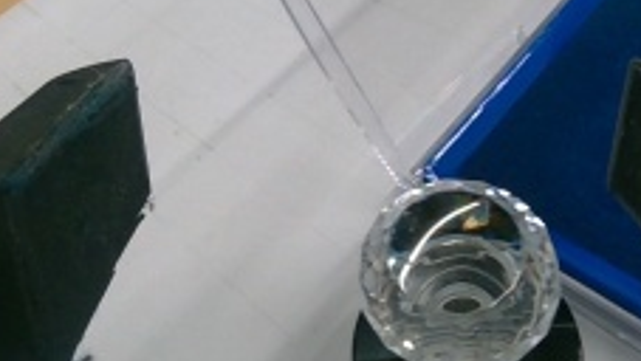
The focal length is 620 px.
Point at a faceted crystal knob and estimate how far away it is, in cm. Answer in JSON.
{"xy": [433, 235], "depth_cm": 10.9}
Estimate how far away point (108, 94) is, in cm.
9.0
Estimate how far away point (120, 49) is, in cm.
26.1
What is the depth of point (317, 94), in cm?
22.5
